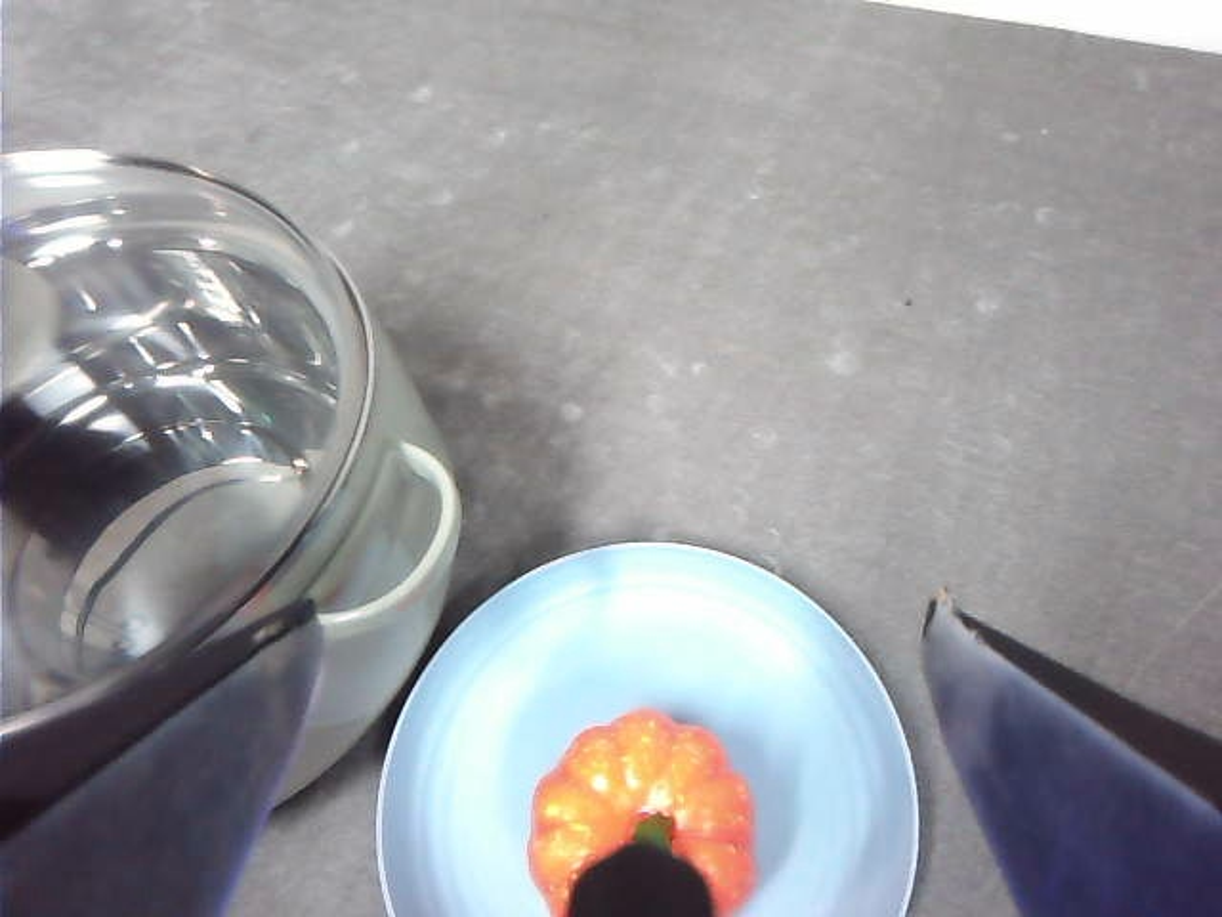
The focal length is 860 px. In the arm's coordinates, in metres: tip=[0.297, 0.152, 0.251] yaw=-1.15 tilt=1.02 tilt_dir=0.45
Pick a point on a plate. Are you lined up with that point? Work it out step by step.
Plate: at (764, 669)
Where the gripper would land if it went straight down: (643, 864)
Gap right in the image ≈ 0.049 m
Gap up in the image ≈ 0.088 m
Image right, in the arm's axes = (cos(yaw), sin(yaw)) = (cos(-1.15), sin(-1.15)) = (0.408, -0.913)
Image up, in the arm's axes = (-sin(yaw), cos(yaw)) = (0.913, 0.408)
Move = gap right × image right + gap up × image up = 0.049 × (0.408, -0.913) + 0.088 × (0.913, 0.408) = (0.100, -0.009) m
Goal = tip + move = (0.297, 0.152) + (0.100, -0.009) = (0.397, 0.143) m
Length of the move = √(0.100² + (-0.009)²) = 0.100 m
Lined up (within 0.02 m)? 0.100 ≥ 0.02, so no
